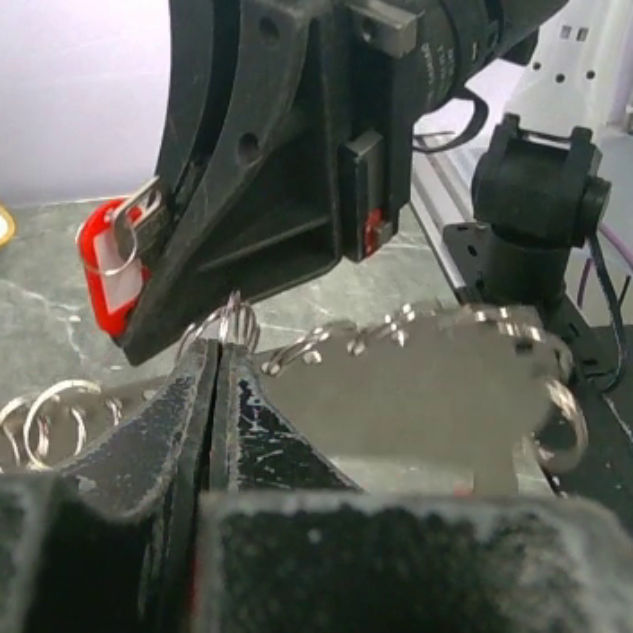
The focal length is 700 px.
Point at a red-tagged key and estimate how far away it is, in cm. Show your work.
Pixel: (115, 280)
Edges: (86, 275), (140, 262)
Size in pixels = sqrt((140 - 86)^2 + (275 - 262)^2) = 56 px
Real size ≈ 1.7 cm
Distance from the camera = focal length * real size / size in pixels = 700 * 1.7 / 56 = 21.2 cm
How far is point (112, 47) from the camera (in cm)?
71.5
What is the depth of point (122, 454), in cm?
8.7
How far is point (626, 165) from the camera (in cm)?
73.2
